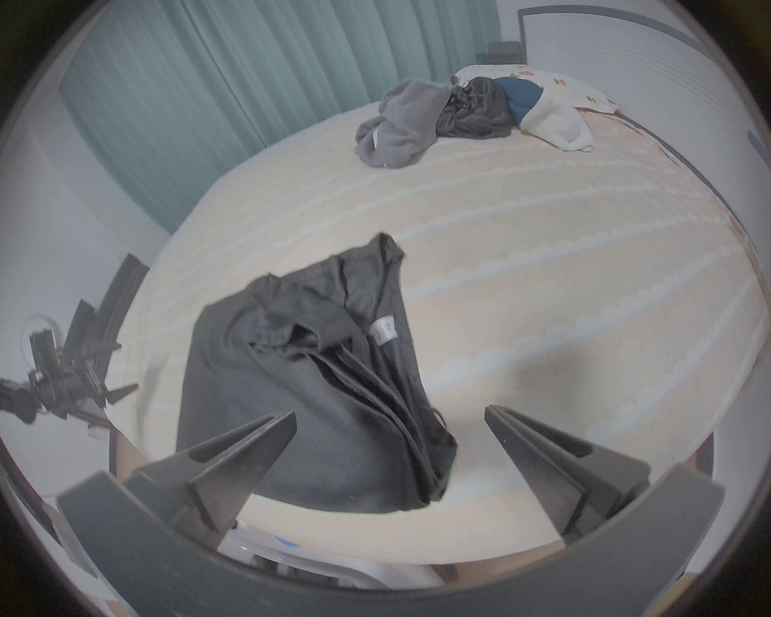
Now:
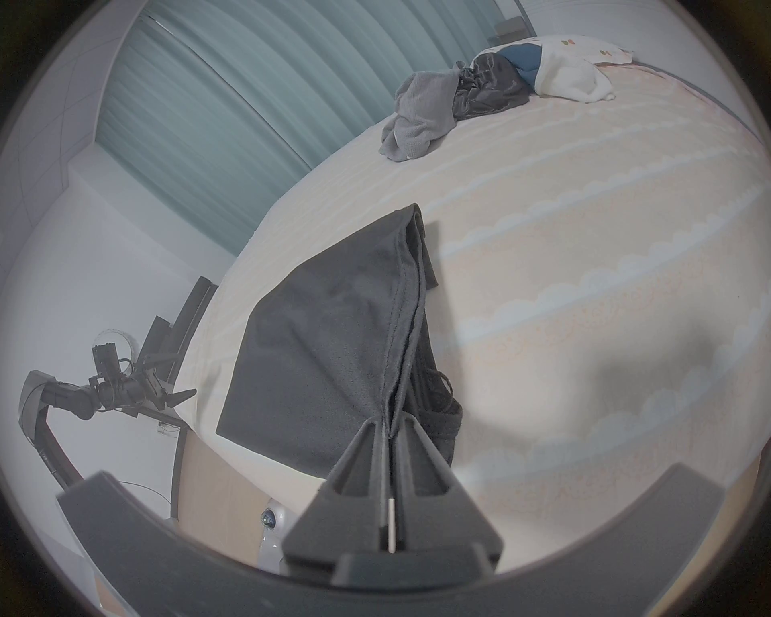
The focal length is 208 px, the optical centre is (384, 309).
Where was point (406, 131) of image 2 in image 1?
[390, 139]
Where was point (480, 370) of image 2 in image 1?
[467, 406]
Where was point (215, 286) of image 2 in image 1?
[144, 267]
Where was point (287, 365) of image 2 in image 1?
[258, 393]
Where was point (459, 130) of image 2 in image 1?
[440, 148]
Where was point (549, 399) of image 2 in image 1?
hidden
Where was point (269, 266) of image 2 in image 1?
[215, 259]
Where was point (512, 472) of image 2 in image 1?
[495, 484]
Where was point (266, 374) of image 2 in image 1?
[231, 400]
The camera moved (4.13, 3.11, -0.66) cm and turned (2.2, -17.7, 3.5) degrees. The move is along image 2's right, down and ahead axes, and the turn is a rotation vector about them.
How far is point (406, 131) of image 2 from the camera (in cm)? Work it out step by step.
In image 1: (390, 139)
Lens distortion: too large to triangulate
Depth ≈ 27.7 cm
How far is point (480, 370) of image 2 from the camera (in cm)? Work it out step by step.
In image 1: (467, 406)
Lens distortion: too large to triangulate
Depth ≈ 10.7 cm
